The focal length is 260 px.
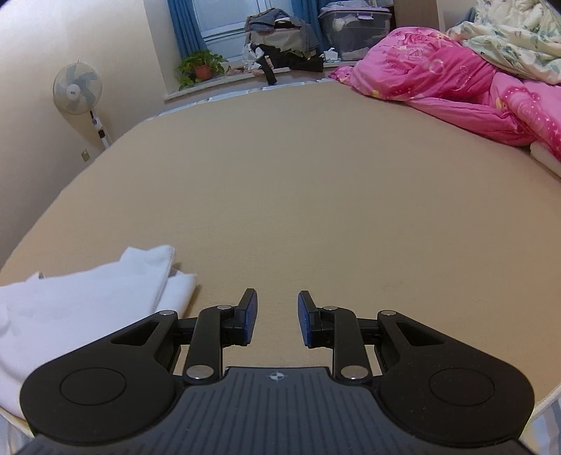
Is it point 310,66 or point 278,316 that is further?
point 310,66

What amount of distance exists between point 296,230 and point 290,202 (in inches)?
2.75

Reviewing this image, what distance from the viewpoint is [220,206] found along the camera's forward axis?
0.438m

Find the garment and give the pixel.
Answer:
(70, 308)

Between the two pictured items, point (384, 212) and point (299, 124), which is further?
point (299, 124)

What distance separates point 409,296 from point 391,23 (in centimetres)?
221.3

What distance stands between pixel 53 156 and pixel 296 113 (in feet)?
6.095

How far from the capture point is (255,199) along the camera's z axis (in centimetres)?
43.9

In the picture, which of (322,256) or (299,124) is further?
(299,124)

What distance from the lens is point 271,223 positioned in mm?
381

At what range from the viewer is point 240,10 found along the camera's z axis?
73.96 inches

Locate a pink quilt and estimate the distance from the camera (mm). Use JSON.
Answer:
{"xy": [456, 88], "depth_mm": 611}

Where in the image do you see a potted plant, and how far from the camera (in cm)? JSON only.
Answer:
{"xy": [200, 67], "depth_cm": 191.5}

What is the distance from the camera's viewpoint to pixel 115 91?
5.429 feet

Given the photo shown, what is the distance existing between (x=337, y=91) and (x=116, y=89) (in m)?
1.768

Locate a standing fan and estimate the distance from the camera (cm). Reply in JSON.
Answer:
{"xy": [77, 91], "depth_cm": 133.1}

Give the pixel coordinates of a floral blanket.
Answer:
[508,39]

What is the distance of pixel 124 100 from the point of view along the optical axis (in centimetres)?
172.8

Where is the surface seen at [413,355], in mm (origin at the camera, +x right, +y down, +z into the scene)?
(39, 34, 61)

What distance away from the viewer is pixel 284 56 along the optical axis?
1.685m

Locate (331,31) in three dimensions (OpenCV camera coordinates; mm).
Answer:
(470, -1653, 1654)

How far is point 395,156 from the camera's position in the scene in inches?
19.37
